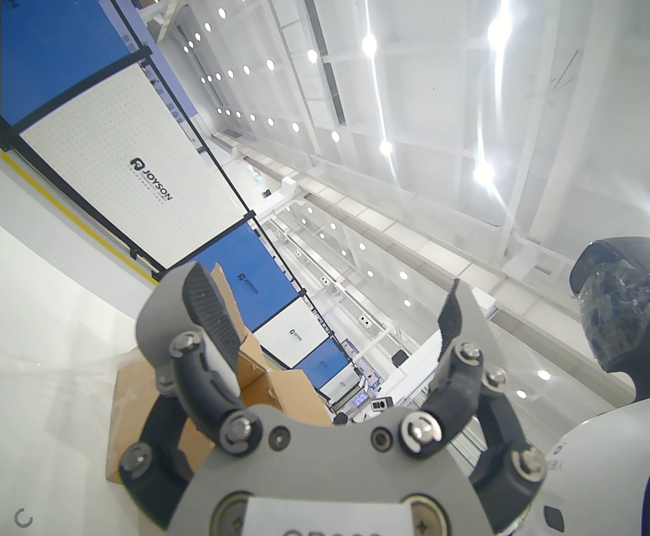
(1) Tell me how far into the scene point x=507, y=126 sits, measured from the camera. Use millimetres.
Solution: Point x=507, y=126 sits about 4435 mm away.
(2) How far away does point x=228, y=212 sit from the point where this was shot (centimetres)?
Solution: Its depth is about 247.2 cm.
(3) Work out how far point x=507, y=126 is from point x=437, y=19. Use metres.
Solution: Roughly 2.321 m.
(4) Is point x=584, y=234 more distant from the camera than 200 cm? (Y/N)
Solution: Y.
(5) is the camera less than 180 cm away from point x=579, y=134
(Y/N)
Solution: N.
